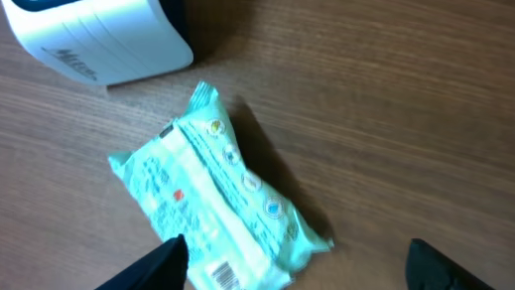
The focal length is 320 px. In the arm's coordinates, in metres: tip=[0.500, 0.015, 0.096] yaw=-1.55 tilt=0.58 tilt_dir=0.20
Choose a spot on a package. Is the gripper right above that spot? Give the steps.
Package: pixel (205, 201)
Spot straight below the gripper: (317, 216)
Gap right in the image ≈ -0.061 m
Gap up in the image ≈ 0.010 m
Image right, in the arm's axes = (cos(yaw), sin(yaw)) = (cos(-1.55), sin(-1.55)) = (0.021, -1.000)
Image up, in the arm's axes = (-sin(yaw), cos(yaw)) = (1.000, 0.021)
Move = gap right × image right + gap up × image up = -0.061 × (0.021, -1.000) + 0.010 × (1.000, 0.021) = (0.009, 0.061) m
Goal = tip + move = (0.500, 0.015) + (0.009, 0.061) = (0.509, 0.076) m
Length of the move = √(0.009² + 0.061²) = 0.062 m
Lined up (within 0.02 m)? 0.062 ≥ 0.02, so no
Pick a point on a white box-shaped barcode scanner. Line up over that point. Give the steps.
White box-shaped barcode scanner: pixel (95, 9)
Spot straight below the gripper: (317, 216)
Gap right in the image ≈ -0.114 m
Gap up in the image ≈ 0.111 m
Image right, in the arm's axes = (cos(yaw), sin(yaw)) = (cos(-1.55), sin(-1.55)) = (0.021, -1.000)
Image up, in the arm's axes = (-sin(yaw), cos(yaw)) = (1.000, 0.021)
Move = gap right × image right + gap up × image up = -0.114 × (0.021, -1.000) + 0.111 × (1.000, 0.021) = (0.109, 0.116) m
Goal = tip + move = (0.500, 0.015) + (0.109, 0.116) = (0.609, 0.131) m
Length of the move = √(0.109² + 0.116²) = 0.159 m
Already lined up (within 0.02 m)? 0.159 ≥ 0.02, so no
